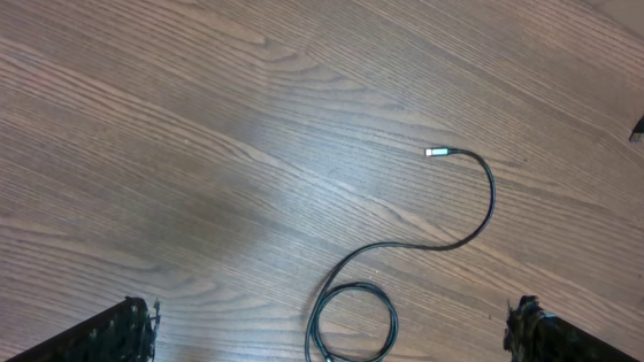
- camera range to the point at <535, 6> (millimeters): 504
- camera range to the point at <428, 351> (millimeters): 478
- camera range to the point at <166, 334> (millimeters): 420
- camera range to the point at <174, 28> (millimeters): 421
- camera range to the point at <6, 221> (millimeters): 392
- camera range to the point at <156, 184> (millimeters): 418
